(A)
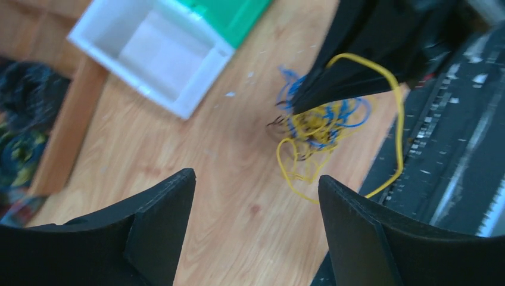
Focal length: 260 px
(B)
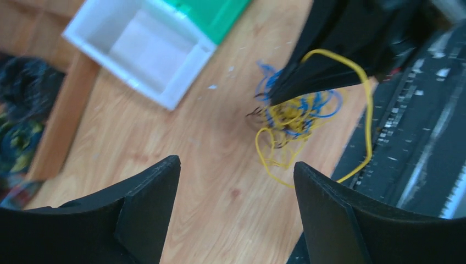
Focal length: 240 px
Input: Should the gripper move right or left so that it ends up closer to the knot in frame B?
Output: left
